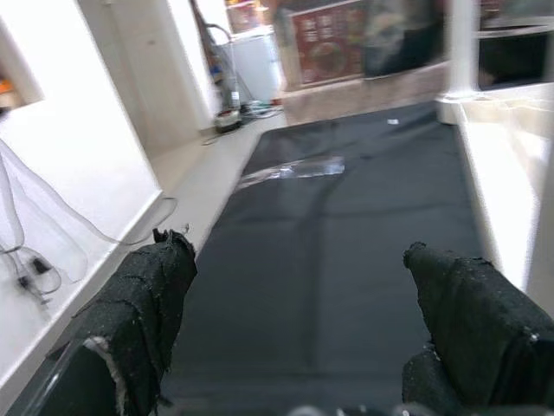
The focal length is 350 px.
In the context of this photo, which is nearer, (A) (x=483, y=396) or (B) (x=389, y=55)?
(A) (x=483, y=396)

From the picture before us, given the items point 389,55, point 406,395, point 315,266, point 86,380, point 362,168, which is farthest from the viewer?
point 389,55

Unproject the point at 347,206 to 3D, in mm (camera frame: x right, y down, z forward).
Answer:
(90, 0, 458)

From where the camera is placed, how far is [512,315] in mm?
64

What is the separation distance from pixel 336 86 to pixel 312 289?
2.555 feet

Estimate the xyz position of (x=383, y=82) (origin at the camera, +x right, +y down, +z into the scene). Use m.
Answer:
(0.279, -0.326, 0.926)

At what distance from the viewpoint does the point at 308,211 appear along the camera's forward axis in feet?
1.544

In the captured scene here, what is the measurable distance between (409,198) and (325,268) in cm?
15.5

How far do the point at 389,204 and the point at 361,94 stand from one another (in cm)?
60.6

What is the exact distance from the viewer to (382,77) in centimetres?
92.7

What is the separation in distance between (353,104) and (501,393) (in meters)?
0.975

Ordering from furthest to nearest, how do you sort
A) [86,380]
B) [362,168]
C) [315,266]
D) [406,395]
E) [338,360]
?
[362,168]
[315,266]
[338,360]
[406,395]
[86,380]

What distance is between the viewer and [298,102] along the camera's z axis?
104.2 cm

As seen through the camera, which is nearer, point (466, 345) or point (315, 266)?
point (466, 345)

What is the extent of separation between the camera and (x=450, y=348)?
0.081 meters

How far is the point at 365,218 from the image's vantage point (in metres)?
0.425

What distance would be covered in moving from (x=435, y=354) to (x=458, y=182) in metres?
0.410

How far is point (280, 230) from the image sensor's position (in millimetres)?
449

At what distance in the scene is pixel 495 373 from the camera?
0.219 feet

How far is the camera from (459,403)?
76 millimetres

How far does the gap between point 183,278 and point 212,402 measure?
21.2 cm

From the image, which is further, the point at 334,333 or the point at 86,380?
the point at 334,333

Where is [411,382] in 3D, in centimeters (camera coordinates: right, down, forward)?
(3.4, 4.5, 9.0)
